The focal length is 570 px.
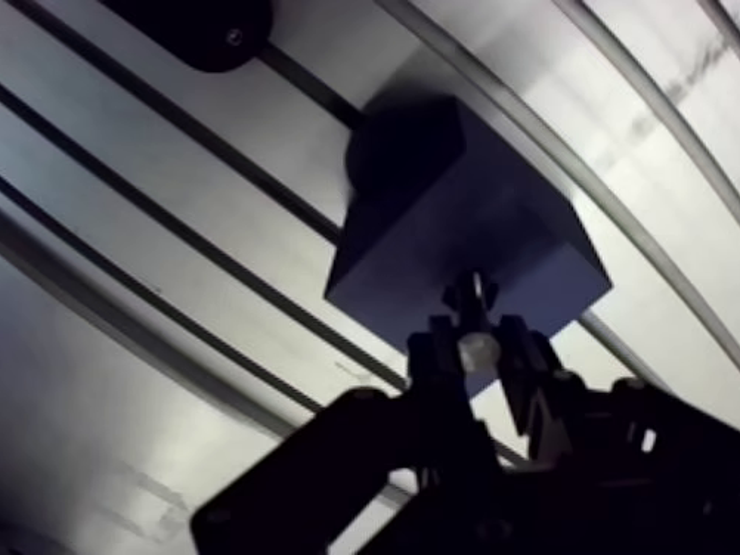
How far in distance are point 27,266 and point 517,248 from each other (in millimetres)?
264

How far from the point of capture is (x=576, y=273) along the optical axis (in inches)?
7.41

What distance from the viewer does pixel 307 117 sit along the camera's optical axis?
0.785 feet

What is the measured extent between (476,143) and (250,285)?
15.2 centimetres

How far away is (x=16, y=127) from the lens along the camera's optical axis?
0.249 meters

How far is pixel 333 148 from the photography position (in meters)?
0.247

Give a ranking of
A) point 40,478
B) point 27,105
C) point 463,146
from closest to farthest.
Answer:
1. point 463,146
2. point 27,105
3. point 40,478

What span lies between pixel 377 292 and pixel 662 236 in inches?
6.00

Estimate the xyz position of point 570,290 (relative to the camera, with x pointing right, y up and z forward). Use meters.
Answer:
(0.071, -0.004, 0.192)

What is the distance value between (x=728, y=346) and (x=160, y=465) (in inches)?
14.97

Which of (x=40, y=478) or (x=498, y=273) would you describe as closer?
(x=498, y=273)

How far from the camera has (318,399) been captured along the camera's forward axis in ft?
1.071

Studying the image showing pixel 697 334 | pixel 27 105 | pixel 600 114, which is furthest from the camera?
pixel 697 334

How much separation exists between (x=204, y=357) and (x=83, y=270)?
8.8 cm

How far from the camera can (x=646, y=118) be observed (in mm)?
223

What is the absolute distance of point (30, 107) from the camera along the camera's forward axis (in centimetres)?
25.0

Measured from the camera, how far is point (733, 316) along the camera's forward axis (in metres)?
0.272

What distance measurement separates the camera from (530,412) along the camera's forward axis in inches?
5.53

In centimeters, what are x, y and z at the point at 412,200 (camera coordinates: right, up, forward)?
(1.4, 2.5, 18.5)

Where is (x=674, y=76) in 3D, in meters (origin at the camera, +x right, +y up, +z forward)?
(0.133, 0.089, 0.211)

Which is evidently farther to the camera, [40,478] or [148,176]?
[40,478]

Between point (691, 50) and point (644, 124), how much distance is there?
0.041 meters

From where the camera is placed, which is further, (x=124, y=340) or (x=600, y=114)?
(x=124, y=340)
